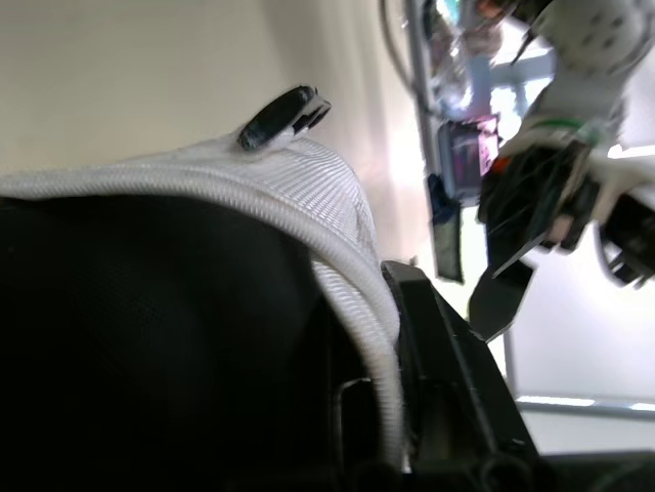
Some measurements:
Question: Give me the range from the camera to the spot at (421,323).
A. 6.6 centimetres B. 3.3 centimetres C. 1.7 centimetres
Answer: A

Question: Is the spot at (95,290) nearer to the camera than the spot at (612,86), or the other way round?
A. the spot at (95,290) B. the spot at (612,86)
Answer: A

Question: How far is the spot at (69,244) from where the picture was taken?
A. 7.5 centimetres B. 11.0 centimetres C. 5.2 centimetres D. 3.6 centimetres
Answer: A

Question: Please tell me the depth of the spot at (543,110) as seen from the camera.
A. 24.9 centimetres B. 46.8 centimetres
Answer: A

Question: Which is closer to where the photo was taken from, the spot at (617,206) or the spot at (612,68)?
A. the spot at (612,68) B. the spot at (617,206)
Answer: B

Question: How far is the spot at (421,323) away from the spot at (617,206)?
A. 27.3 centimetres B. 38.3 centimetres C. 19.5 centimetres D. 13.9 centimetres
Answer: C

